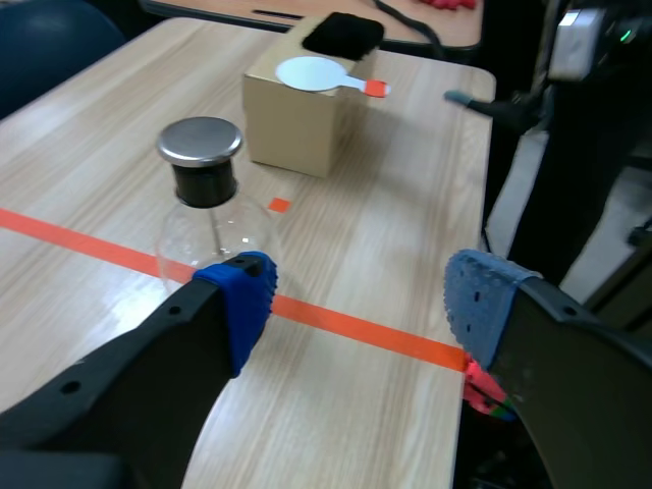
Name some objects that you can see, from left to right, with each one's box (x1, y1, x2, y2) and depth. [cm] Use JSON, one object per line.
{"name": "blue chair", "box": [0, 0, 125, 119], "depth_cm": 57.1}
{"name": "glass jar", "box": [156, 117, 281, 291], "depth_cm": 26.1}
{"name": "cardboard box", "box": [242, 17, 376, 177], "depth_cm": 41.7}
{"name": "white paper spoon", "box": [276, 56, 390, 98], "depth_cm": 39.8}
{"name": "black fuzzy cloth", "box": [303, 12, 384, 61], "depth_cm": 43.1}

